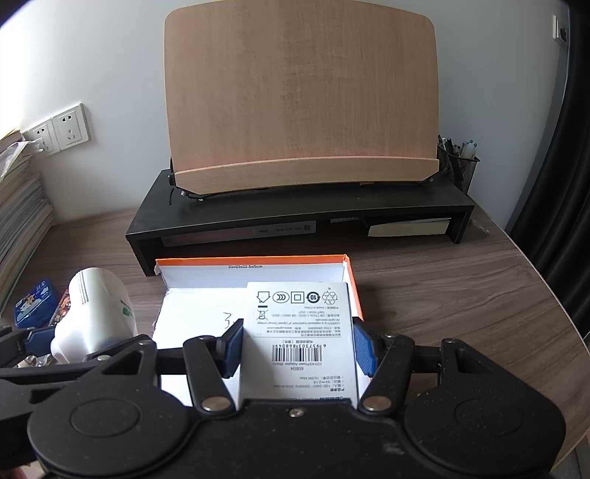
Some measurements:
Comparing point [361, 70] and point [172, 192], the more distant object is point [172, 192].
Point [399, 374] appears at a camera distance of 7 cm.
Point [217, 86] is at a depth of 29 cm.
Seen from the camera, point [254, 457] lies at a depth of 4 cm.
